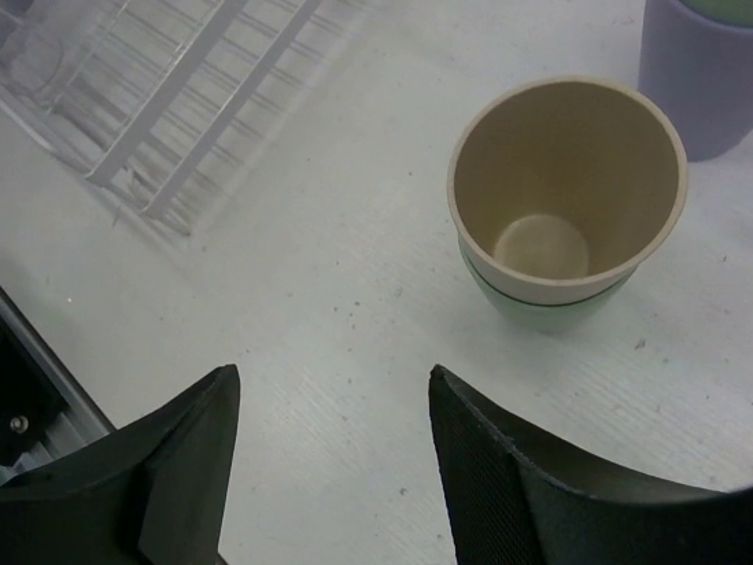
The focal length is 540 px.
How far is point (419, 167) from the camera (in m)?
0.370
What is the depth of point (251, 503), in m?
0.355
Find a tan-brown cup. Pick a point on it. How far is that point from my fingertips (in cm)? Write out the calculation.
Where the fingertips would meet: at (330, 368), depth ≈ 14.9 cm
Tan-brown cup: at (567, 188), depth ≈ 25.5 cm
Ahead = object depth - fingertip depth = 25.5 - 14.9 = 10.6 cm
Right of the fingertips ≈ 11.1 cm
Down from the fingertips ≈ -7.2 cm
Straight-line distance = √(ahead² + right² + down²) = √(10.6² + 11.1² + (-7.2)²) = 17.0 cm
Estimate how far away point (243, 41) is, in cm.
45.3
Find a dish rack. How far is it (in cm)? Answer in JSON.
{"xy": [135, 69], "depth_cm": 49.0}
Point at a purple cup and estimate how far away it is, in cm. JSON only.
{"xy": [701, 65], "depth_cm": 22.9}
